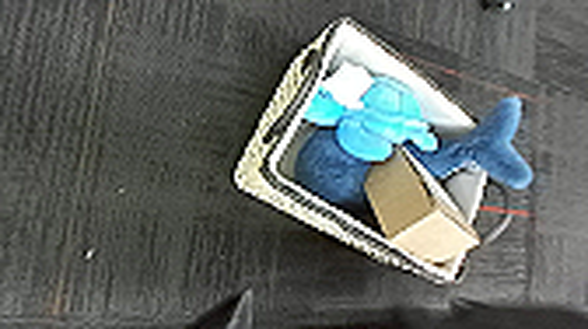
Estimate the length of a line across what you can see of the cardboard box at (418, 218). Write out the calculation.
Real size: about 19.5 cm
Edge pixels: (379, 165), (448, 257)
Size in pixels = sqrt((448 - 379)^2 + (257 - 165)^2) = 115 px
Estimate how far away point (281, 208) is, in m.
0.564
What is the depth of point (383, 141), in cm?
48.4
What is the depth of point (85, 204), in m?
0.480
